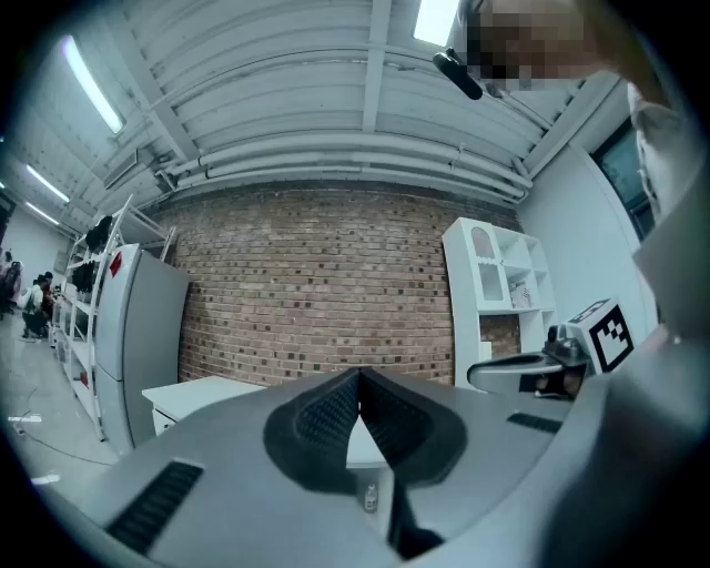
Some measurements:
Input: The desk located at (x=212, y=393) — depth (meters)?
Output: I'd say 0.651 m.
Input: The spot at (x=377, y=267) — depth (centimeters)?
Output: 122.9 cm.
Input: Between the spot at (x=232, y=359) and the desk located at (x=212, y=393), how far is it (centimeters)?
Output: About 36.8 cm apart.
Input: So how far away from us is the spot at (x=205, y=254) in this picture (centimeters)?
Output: Around 123.1 cm.
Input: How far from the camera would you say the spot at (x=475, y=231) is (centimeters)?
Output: About 99.6 cm.
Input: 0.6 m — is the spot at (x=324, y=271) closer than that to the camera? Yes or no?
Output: no
